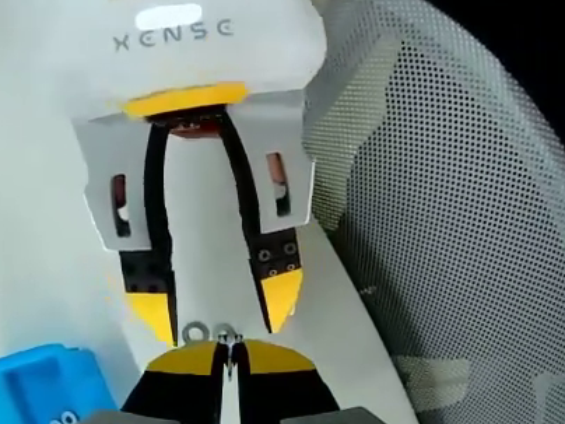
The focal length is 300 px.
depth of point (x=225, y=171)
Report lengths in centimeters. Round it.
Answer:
24
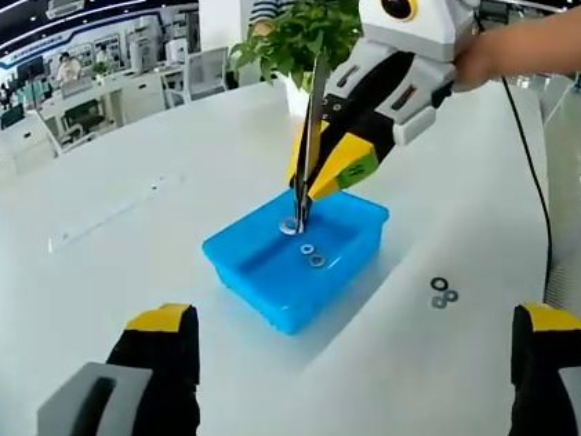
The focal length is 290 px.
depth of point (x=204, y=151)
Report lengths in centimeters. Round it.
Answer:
62
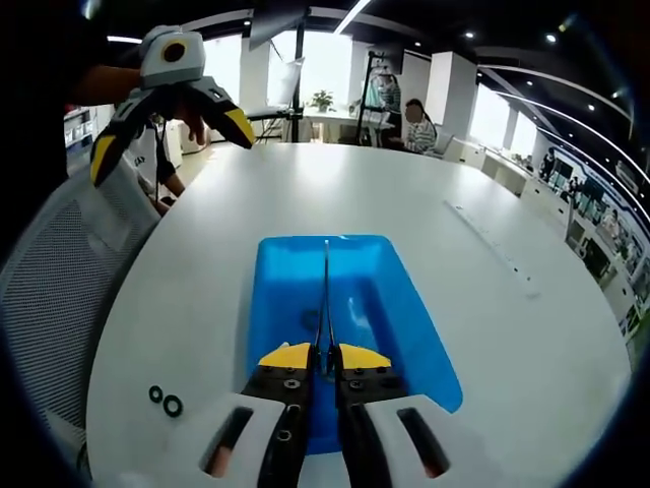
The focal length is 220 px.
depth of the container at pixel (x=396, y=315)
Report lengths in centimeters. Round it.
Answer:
17
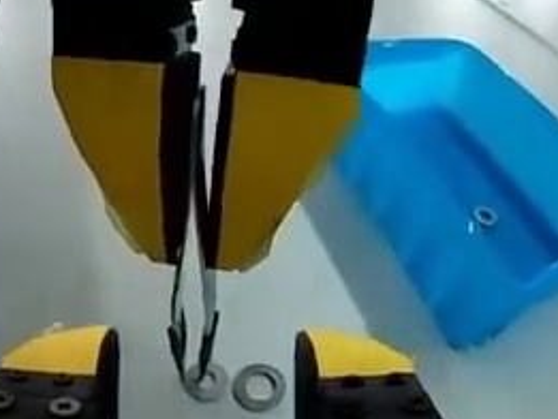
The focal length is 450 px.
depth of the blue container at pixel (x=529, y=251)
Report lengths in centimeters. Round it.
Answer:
22
